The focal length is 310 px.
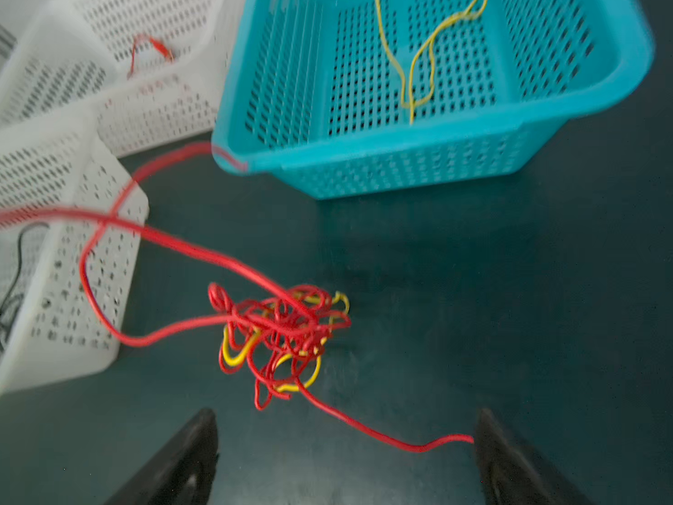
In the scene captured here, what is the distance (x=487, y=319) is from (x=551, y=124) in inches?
4.94

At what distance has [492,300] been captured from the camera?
0.223 m

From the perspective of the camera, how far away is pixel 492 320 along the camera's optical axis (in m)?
0.219

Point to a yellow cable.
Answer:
(419, 57)

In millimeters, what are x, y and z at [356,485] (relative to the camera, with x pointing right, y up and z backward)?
(14, -150, -212)

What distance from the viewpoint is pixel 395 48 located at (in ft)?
1.127

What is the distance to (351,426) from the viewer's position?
22.6 centimetres

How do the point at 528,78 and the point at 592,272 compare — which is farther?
the point at 528,78

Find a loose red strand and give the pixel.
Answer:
(370, 431)

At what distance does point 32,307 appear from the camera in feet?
0.744

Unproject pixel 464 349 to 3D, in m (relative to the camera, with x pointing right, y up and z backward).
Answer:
(0.093, -0.065, -0.218)

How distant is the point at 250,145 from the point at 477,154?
0.559 feet

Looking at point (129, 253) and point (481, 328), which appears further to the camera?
point (129, 253)

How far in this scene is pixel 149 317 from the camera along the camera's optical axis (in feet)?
1.071

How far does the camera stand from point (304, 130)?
322 millimetres

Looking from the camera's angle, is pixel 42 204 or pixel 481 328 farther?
pixel 42 204

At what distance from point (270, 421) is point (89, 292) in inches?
7.75

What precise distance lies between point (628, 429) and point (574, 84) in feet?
0.645

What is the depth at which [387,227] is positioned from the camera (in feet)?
0.895
